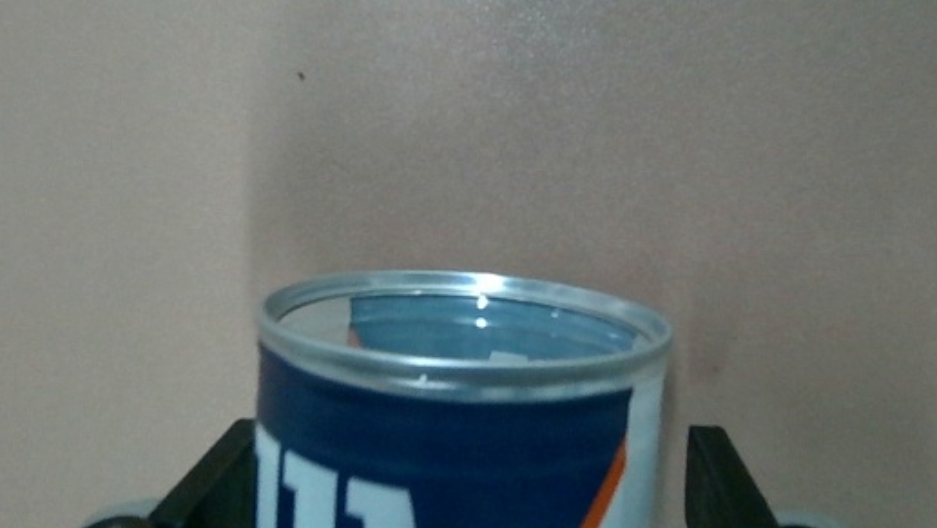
Along the gripper frame's vertical axis, how far is the can from where the gripper points?
Answer: Around 3.5 centimetres up, I think.
What's the range from the camera to the can?
Answer: It's 10.0 centimetres away.
